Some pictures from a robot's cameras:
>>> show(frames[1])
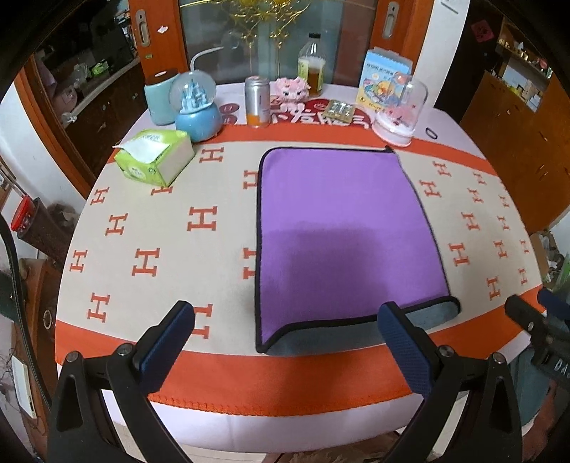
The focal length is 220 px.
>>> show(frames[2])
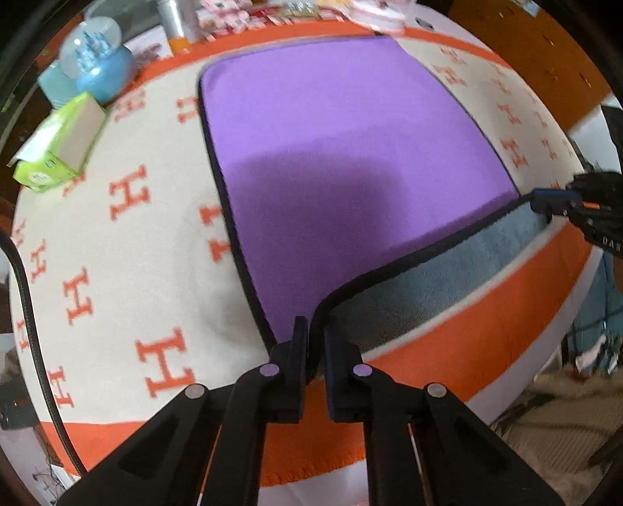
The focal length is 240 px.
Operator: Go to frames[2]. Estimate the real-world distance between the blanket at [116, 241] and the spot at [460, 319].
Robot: 28.4 cm
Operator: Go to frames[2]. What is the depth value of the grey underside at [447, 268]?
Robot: It's about 16.2 cm away.
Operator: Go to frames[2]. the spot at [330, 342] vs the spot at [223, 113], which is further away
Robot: The spot at [223, 113] is more distant.
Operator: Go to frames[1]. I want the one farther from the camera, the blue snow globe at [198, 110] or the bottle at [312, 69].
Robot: The bottle.
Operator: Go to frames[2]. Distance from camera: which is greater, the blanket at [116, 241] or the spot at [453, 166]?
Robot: It's the spot at [453, 166].
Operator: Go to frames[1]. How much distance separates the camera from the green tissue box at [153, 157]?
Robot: Approximately 29.4 cm.
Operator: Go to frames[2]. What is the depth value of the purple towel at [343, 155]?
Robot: Approximately 17.2 cm.
